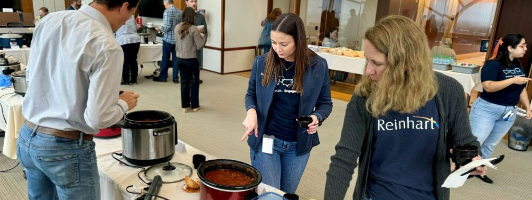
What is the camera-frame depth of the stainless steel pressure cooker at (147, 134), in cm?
158.2
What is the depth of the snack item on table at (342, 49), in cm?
584.0
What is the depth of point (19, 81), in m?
2.373
